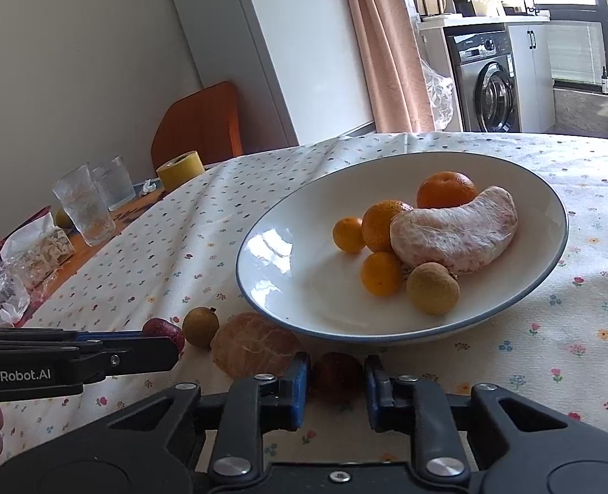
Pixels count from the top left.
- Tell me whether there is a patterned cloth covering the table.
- Yes, the table is covered with a white cloth with a small floral pattern.
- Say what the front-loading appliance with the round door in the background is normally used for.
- It is normally used for washing clothes.
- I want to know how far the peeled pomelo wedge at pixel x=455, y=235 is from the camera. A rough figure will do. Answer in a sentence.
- In this image, the depth of the peeled pomelo wedge at pixel x=455, y=235 is roughly 194 millimetres.
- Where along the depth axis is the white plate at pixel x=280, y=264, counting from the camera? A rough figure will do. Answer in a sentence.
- The camera sees the white plate at pixel x=280, y=264 at a depth of 247 millimetres.
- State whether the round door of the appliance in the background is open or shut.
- The round door is shut.
